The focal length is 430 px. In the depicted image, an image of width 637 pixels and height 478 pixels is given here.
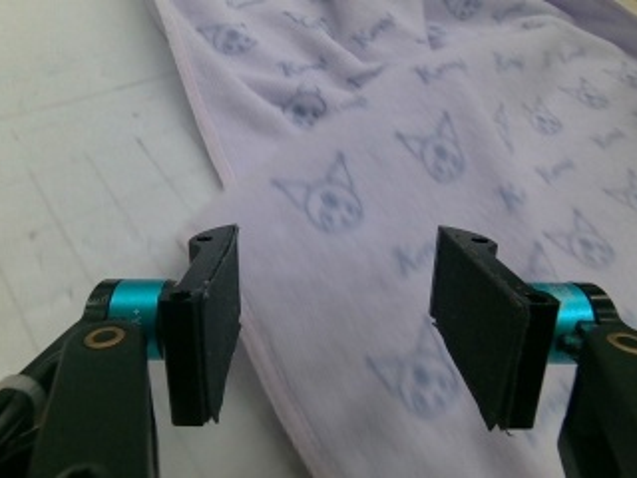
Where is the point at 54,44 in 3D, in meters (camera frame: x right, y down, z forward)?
(-0.119, -0.087, 0.186)

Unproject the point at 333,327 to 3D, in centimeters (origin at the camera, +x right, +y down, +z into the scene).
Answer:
(0.4, 2.4, 12.0)

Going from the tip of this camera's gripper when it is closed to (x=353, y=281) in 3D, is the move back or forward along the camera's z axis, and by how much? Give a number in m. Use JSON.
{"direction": "forward", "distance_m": 0.022}

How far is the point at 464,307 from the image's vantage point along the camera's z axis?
91 mm

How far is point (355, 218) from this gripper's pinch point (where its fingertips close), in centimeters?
4.9

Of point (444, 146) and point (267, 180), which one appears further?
point (444, 146)

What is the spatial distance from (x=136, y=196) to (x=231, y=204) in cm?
3.5

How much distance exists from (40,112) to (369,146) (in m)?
0.131

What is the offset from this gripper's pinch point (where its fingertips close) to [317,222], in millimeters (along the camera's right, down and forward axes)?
(-4, -13, 37)

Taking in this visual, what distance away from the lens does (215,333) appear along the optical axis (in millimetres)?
79

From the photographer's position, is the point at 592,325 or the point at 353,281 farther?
the point at 353,281

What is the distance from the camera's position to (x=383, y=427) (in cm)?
10.1

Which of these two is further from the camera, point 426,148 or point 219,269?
point 426,148

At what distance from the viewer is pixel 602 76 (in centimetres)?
28.0

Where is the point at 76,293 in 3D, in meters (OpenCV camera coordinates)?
(-0.072, 0.016, 0.124)

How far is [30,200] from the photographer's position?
13.8 cm

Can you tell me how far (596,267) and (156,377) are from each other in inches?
6.80

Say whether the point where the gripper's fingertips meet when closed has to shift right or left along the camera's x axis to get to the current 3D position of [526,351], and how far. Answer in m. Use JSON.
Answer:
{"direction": "right", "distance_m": 0.031}

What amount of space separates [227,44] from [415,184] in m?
0.112

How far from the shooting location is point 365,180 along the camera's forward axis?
0.172m

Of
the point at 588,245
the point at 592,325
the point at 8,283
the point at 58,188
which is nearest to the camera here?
the point at 592,325

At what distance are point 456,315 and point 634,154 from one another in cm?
20.4

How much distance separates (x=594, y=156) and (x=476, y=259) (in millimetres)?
179

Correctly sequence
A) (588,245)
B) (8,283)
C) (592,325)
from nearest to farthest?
1. (592,325)
2. (8,283)
3. (588,245)

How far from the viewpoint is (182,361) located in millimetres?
72

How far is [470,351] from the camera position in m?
0.088

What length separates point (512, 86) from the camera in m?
0.242
